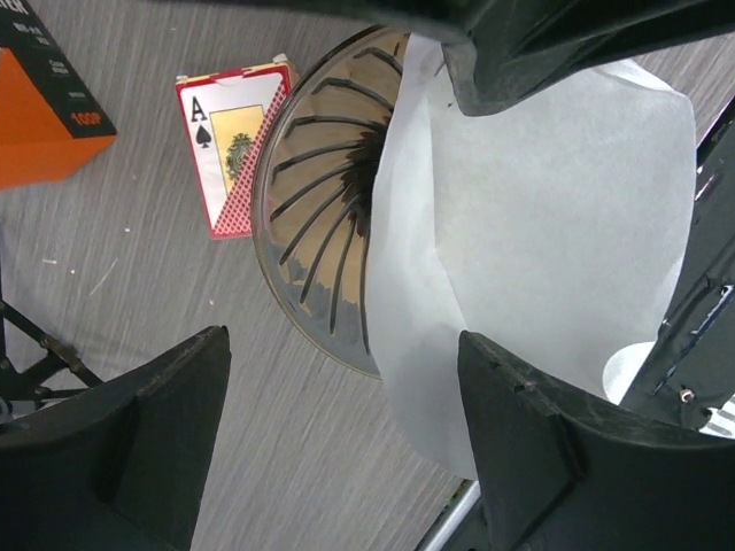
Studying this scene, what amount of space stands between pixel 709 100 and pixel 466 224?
219 mm

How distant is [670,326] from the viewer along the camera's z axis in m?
0.31

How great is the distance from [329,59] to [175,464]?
10.4 centimetres

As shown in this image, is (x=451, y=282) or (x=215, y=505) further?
(x=215, y=505)

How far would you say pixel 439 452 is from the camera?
0.13 metres

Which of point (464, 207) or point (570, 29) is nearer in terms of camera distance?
point (570, 29)

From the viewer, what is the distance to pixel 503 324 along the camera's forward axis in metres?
0.14

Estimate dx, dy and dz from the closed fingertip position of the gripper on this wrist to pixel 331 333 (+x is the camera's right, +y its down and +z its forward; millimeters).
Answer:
(-4, 0, 8)

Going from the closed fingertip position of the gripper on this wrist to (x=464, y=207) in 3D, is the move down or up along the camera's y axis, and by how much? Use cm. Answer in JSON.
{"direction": "up", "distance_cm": 3.6}

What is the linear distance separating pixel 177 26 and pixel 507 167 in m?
0.24

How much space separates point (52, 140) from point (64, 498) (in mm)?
241

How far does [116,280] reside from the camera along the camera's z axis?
339 millimetres

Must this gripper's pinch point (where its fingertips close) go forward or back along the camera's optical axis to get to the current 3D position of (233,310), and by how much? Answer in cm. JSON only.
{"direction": "forward", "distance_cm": 18.8}

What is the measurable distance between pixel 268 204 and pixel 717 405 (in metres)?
0.32

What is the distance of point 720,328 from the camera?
0.30 meters

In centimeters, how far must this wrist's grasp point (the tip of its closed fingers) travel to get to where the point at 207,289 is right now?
21.1

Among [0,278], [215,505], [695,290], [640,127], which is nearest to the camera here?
[640,127]

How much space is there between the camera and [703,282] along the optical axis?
296mm

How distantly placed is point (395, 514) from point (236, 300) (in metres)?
0.21

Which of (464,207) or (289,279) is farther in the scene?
(289,279)

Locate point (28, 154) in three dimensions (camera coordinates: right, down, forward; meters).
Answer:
(-0.167, -0.060, 0.237)

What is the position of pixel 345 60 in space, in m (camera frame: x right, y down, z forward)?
(-0.006, -0.057, 0.131)

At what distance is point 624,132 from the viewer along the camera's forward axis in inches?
4.61

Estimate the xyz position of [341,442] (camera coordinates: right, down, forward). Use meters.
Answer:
(-0.019, 0.123, 0.363)

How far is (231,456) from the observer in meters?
0.38

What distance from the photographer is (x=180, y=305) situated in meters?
0.34

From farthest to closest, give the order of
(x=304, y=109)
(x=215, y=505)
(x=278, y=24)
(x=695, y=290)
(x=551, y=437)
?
(x=215, y=505) → (x=695, y=290) → (x=278, y=24) → (x=304, y=109) → (x=551, y=437)
